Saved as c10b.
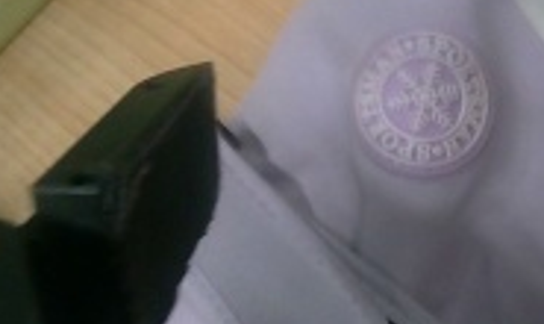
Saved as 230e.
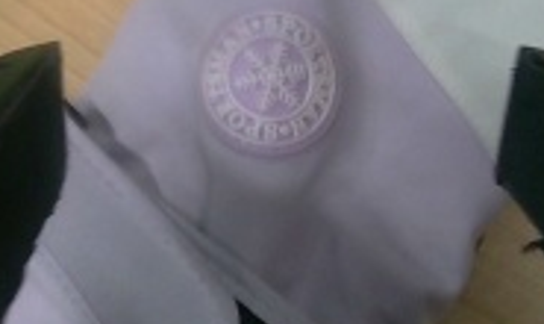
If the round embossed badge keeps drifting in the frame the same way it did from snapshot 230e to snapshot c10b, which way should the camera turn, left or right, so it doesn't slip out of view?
Right.
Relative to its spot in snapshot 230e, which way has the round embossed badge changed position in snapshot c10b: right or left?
Right.
